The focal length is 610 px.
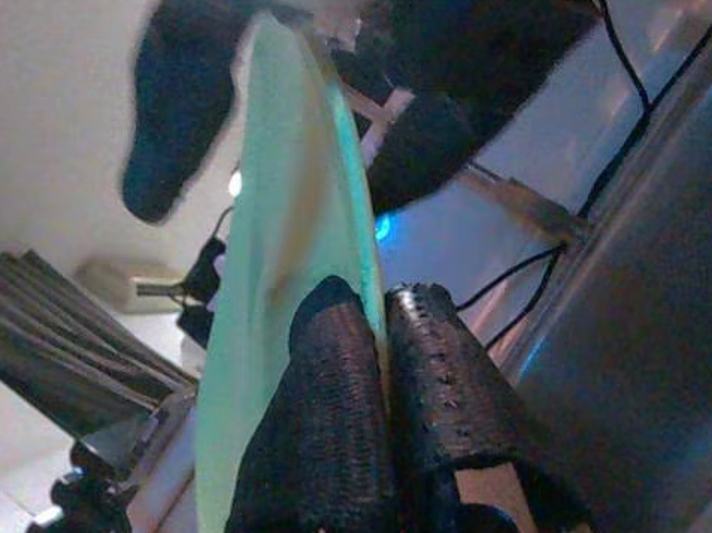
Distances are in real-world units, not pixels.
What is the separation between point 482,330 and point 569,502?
0.556 meters

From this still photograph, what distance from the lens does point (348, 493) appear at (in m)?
0.058

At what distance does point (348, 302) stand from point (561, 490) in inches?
1.44

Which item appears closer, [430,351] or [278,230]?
[430,351]

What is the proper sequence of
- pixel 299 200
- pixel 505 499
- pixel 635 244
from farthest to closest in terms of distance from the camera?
pixel 635 244 → pixel 299 200 → pixel 505 499

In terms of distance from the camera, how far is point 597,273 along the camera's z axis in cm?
52.3

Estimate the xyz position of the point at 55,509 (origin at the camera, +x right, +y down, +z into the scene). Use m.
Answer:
(-0.382, 0.310, 0.748)

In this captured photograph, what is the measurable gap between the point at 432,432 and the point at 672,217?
1.702 feet

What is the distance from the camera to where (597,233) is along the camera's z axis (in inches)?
21.27

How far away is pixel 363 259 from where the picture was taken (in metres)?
0.100

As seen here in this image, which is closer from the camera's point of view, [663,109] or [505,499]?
[505,499]

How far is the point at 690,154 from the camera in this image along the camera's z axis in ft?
1.673

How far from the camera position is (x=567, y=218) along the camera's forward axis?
21.75 inches

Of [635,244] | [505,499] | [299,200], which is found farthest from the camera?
[635,244]

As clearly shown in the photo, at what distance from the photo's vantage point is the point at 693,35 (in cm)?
58.1

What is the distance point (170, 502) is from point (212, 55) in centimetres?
63.6

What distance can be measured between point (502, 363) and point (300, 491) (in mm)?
514

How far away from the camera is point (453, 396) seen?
66mm

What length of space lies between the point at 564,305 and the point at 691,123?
18.3 centimetres

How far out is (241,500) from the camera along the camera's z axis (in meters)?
0.061

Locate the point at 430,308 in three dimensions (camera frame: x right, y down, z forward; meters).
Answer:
(0.010, 0.006, 0.082)

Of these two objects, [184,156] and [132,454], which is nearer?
[184,156]

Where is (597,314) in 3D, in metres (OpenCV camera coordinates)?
(0.203, 0.041, 0.516)
